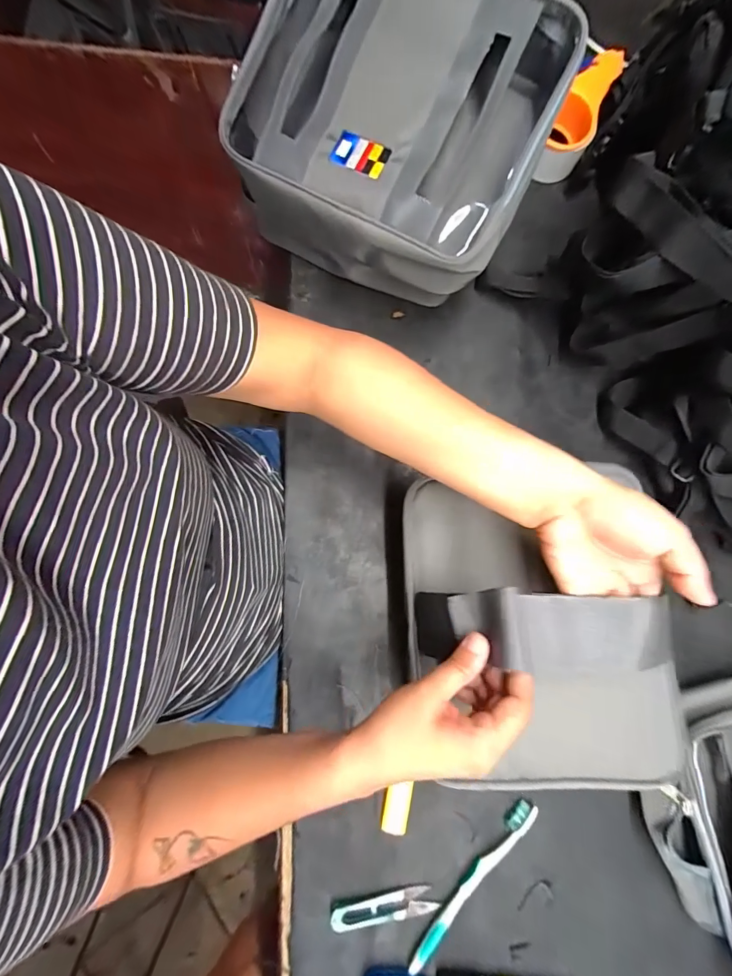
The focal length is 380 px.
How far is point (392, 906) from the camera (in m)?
0.352
